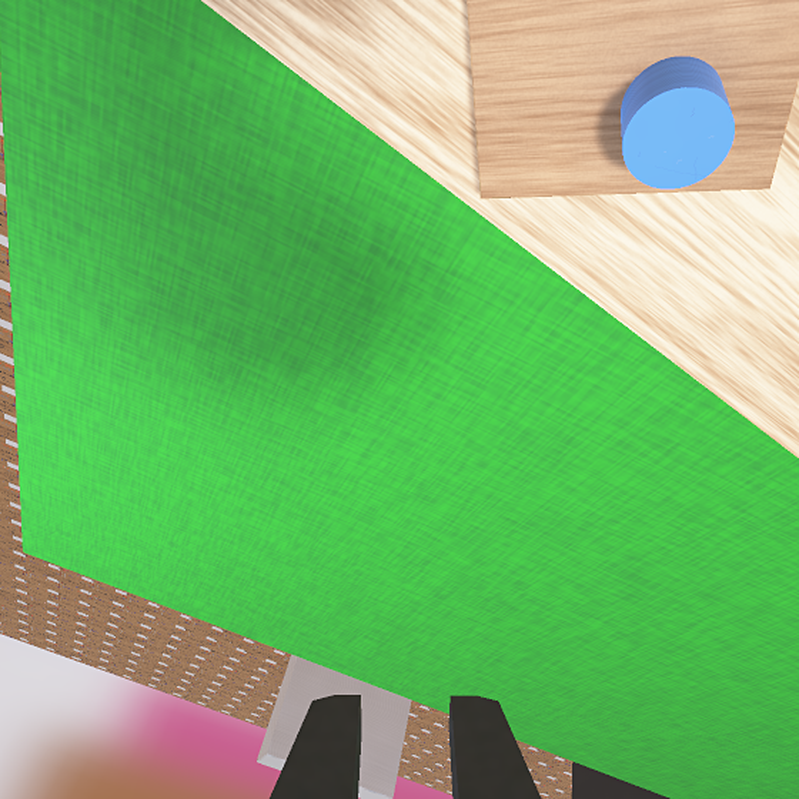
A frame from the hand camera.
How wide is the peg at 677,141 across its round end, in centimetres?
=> ~2.8 cm.
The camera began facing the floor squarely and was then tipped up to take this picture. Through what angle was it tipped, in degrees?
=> ~48°.
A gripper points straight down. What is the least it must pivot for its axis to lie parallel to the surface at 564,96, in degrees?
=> ~90°.
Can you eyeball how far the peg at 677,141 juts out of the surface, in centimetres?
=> ~2.2 cm.
